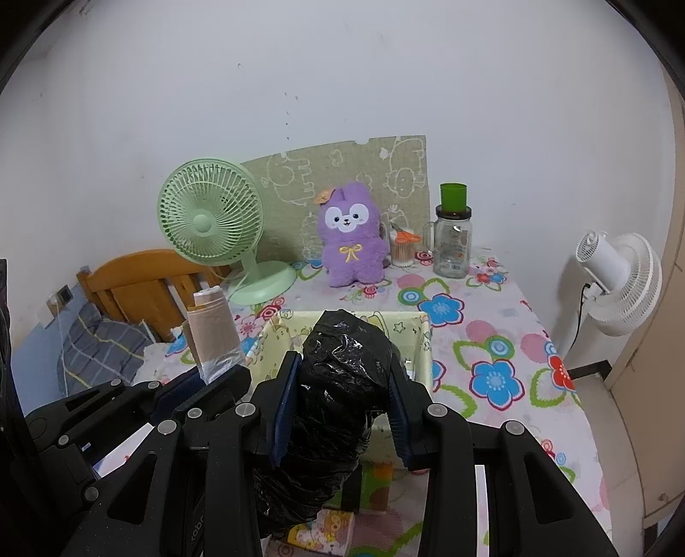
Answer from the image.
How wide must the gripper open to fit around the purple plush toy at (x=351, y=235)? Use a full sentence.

The purple plush toy at (x=351, y=235) is approximately 12.5 centimetres in width.

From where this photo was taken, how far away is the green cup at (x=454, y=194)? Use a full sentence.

The distance from the camera to the green cup at (x=454, y=194) is 43.0 centimetres.

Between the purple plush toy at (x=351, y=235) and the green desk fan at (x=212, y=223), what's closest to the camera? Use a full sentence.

Of the two, the purple plush toy at (x=351, y=235) and the green desk fan at (x=212, y=223), the one nearest the camera is the green desk fan.

